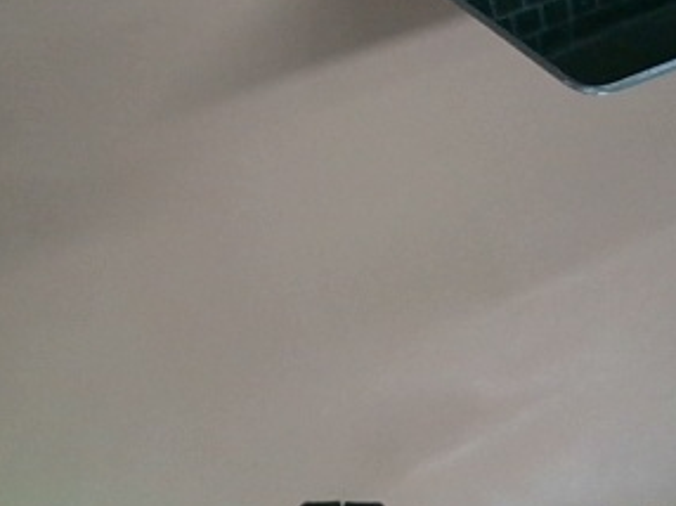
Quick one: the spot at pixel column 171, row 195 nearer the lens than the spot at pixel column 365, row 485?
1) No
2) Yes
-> 2) Yes
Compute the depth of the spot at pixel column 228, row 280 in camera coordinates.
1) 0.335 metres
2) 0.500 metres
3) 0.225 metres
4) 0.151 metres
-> 2) 0.500 metres
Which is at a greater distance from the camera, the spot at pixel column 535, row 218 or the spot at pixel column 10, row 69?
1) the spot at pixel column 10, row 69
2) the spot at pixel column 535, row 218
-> 2) the spot at pixel column 535, row 218
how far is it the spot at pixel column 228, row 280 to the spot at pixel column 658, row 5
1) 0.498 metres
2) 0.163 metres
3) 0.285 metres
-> 3) 0.285 metres
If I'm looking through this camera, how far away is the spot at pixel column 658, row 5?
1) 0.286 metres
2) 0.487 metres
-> 1) 0.286 metres
